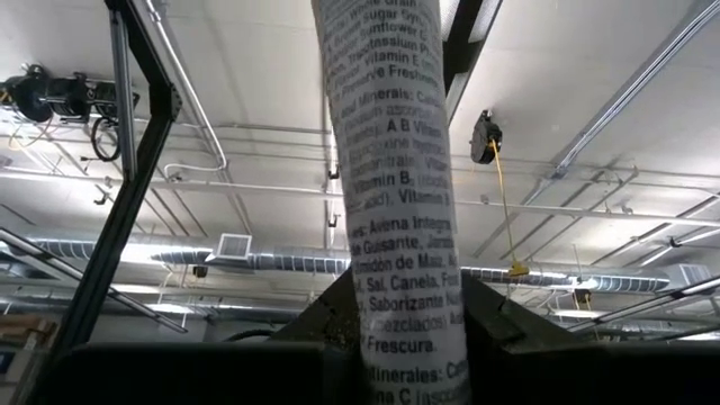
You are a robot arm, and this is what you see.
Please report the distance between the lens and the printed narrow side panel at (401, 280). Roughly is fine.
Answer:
Along the camera's viewing axis, the printed narrow side panel at (401, 280) is 0.06 m out.
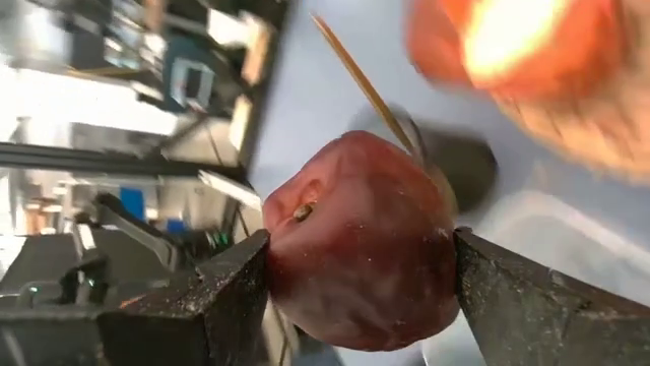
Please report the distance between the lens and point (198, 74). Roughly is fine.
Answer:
Along the camera's viewing axis, point (198, 74) is 2.39 m out.
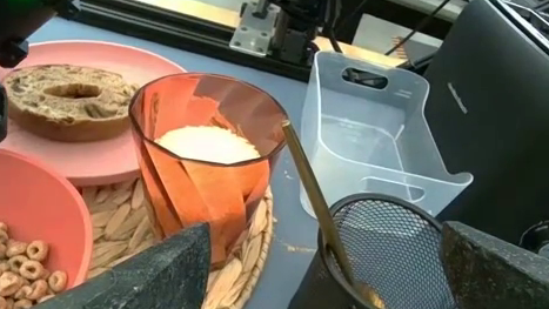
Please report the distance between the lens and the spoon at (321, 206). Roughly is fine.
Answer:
Along the camera's viewing axis, the spoon at (321, 206) is 0.18 m out.
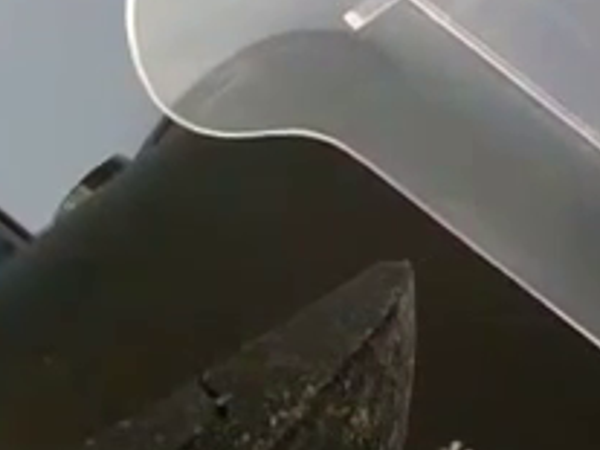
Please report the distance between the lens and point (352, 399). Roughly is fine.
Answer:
Along the camera's viewing axis, point (352, 399) is 0.08 m out.
